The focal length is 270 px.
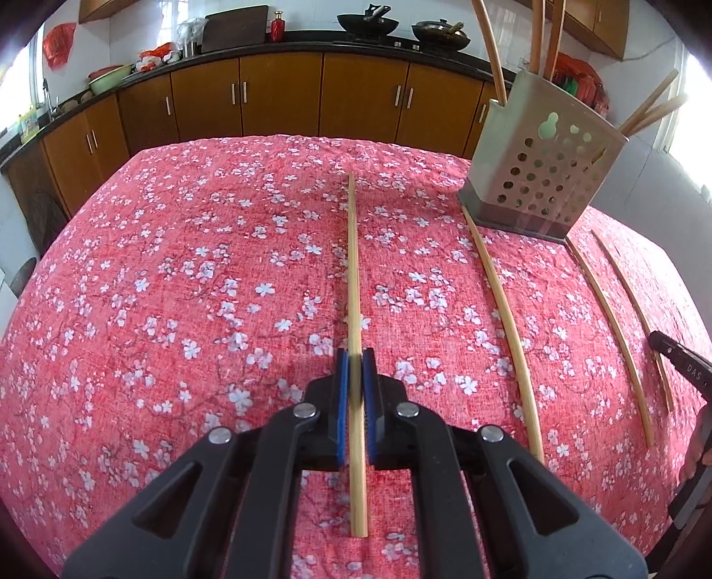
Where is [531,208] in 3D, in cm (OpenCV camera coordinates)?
(16.2, -7.6, 20.6)

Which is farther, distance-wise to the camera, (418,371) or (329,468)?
(418,371)

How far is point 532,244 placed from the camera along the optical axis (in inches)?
8.72

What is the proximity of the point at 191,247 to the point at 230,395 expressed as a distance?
0.114 meters

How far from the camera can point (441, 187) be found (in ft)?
0.841

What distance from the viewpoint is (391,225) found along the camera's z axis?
206 mm

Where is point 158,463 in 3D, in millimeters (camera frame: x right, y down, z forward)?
(-92, 80, 84)

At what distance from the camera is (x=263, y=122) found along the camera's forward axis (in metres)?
1.086

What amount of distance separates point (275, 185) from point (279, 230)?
66 mm

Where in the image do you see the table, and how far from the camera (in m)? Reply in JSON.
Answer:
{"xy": [177, 290], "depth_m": 0.146}

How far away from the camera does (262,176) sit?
0.235 metres

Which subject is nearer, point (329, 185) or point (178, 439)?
point (178, 439)

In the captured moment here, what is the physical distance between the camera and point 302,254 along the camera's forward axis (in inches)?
6.93

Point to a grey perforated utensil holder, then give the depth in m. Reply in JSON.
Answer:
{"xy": [539, 164], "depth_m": 0.170}

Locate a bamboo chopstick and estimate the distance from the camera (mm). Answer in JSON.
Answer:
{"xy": [353, 267], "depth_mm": 166}

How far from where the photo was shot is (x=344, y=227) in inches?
7.79

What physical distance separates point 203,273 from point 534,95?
0.257 metres

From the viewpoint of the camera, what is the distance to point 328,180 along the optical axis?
238 millimetres

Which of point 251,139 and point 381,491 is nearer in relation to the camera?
point 381,491
